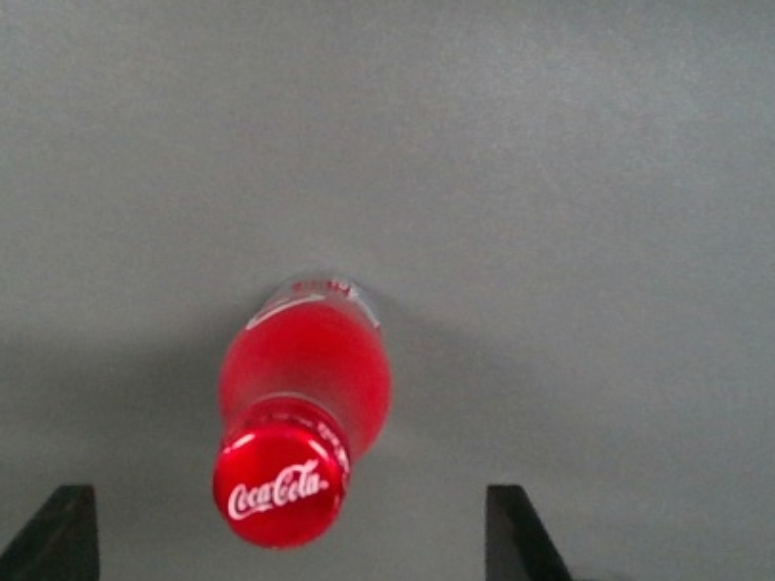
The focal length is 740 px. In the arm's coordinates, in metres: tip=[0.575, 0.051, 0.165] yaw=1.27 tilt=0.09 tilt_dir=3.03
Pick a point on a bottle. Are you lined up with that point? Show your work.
Bottle: at (298, 416)
Going straight down, the gripper lands at: (282, 504)
Offset right in the picture ≈ 0.004 m
Offset up in the picture ≈ 0.021 m
Picture right, in the arm's axes = (cos(yaw), sin(yaw)) = (cos(1.27), sin(1.27)) = (0.296, 0.955)
Picture up, in the arm's axes = (-sin(yaw), cos(yaw)) = (-0.955, 0.296)
Move = offset right × picture right + offset up × picture up = 0.004 × (0.296, 0.955) + 0.021 × (-0.955, 0.296) = (-0.019, 0.010) m
Goal = tip + move = (0.575, 0.051) + (-0.019, 0.010) = (0.556, 0.061) m
Distance to move = √((-0.019)² + 0.010²) = 0.021 m
Lined up (within 0.02 m)? 0.021 ≥ 0.02, so no
